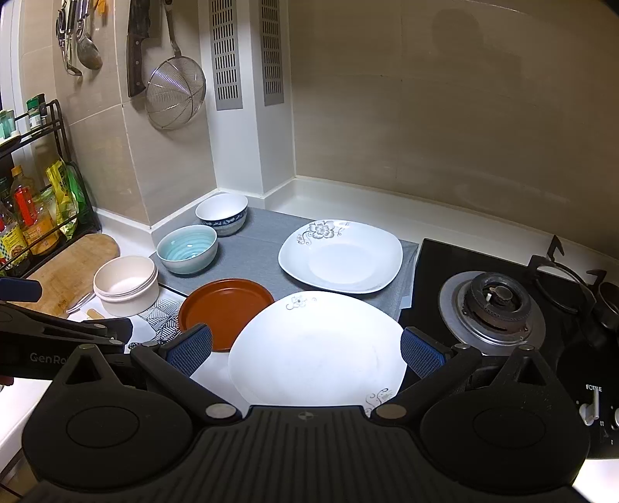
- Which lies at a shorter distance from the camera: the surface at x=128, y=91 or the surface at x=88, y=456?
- The surface at x=88, y=456.
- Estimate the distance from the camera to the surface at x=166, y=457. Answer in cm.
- Roughly 4.1 centimetres.
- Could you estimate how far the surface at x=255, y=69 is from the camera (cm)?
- Roughly 51.1 centimetres.
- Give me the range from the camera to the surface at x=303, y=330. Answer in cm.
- Roughly 38.5 centimetres.
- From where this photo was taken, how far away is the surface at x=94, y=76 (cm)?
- Roughly 39.7 centimetres.
